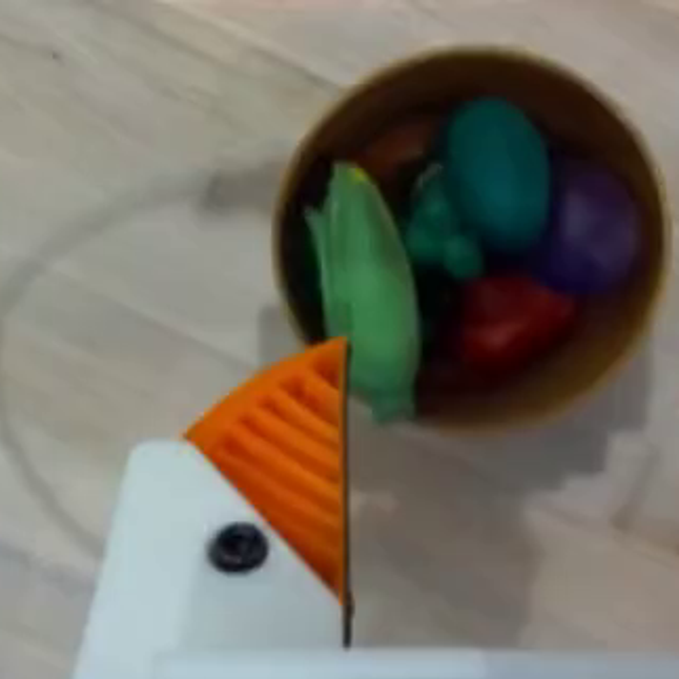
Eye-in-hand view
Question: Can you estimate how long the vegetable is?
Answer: 4.1in

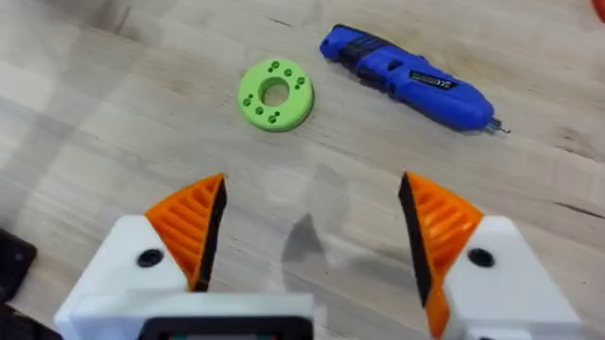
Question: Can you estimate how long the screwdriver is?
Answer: 9.2in

